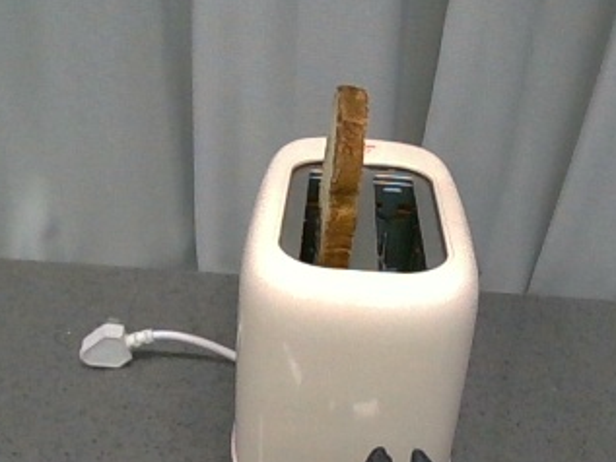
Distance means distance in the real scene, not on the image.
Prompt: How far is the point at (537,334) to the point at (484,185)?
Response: Around 0.137 m

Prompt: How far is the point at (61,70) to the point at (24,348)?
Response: Around 0.231 m

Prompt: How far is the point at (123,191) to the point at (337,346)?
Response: Around 0.377 m

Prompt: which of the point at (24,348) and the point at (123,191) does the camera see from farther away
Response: The point at (123,191)

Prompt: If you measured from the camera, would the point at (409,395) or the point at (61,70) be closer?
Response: The point at (409,395)

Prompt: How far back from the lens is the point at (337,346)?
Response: Around 0.393 m

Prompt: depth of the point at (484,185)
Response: Around 0.683 m

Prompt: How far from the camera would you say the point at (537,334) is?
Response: Around 0.659 m

